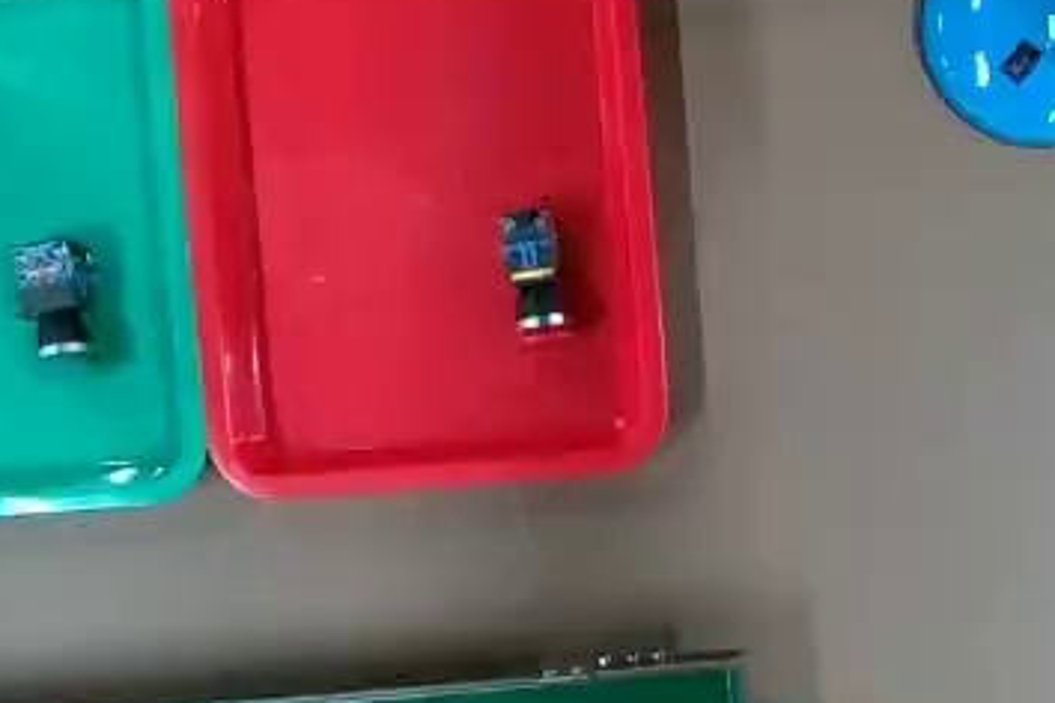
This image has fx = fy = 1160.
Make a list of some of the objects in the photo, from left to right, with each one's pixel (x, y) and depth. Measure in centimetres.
small toy figure: [55, 278]; 65.4 cm
small toy figure: [531, 257]; 64.0 cm

